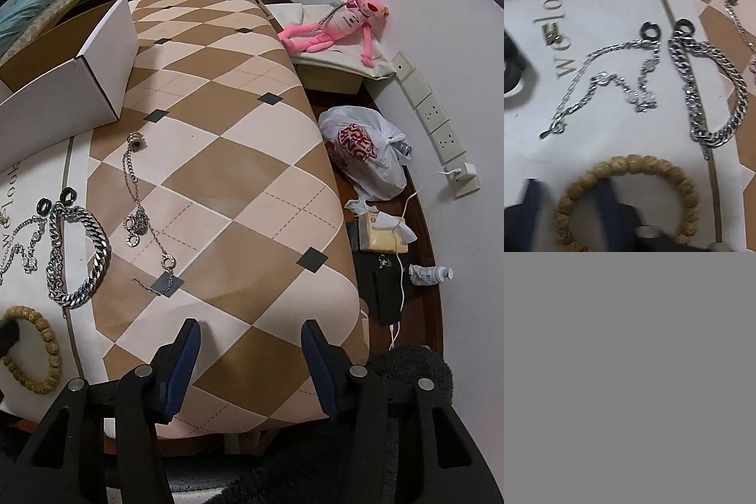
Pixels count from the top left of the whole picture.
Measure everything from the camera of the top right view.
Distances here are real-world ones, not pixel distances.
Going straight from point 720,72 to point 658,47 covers 4.6 cm.
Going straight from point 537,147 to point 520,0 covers 9.5 cm.
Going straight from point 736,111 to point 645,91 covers 6.4 cm.
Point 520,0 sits 13.3 cm from the camera.
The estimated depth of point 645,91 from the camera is 14.2 cm.
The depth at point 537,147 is 12.4 cm.
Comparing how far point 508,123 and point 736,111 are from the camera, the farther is point 736,111.
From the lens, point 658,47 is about 14.8 cm away.
